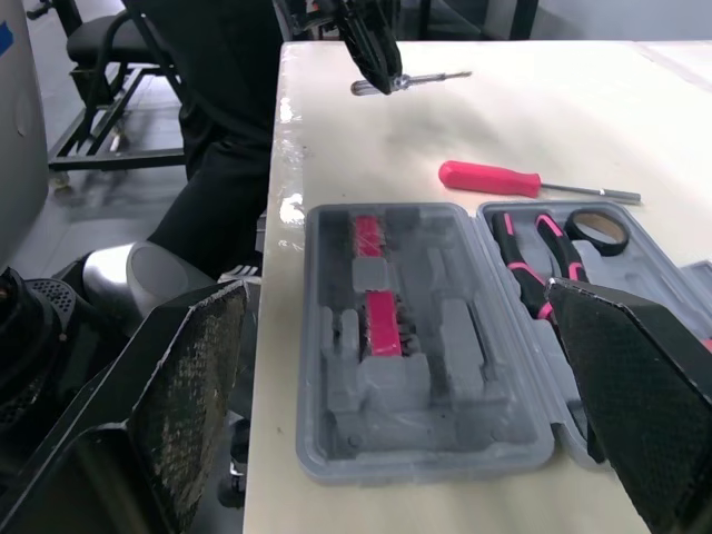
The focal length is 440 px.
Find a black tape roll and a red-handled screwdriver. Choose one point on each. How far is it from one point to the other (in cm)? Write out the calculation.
Black tape roll: at (594, 227), depth: about 31.6 cm
Red-handled screwdriver: at (471, 177), depth: about 36.2 cm
Offset in the image plane: about 9.1 cm
Depth offset = 36.2 - 31.6 = 4.6 cm
Distance = sqrt(offset in the image plane^2 + depth offset^2) = sqrt(9.1^2 + 4.6^2) = 10.2 cm
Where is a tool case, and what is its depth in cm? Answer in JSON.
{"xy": [478, 401], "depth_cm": 22.0}
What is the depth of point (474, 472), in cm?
19.1
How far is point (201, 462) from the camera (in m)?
0.071
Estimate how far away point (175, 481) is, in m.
0.063
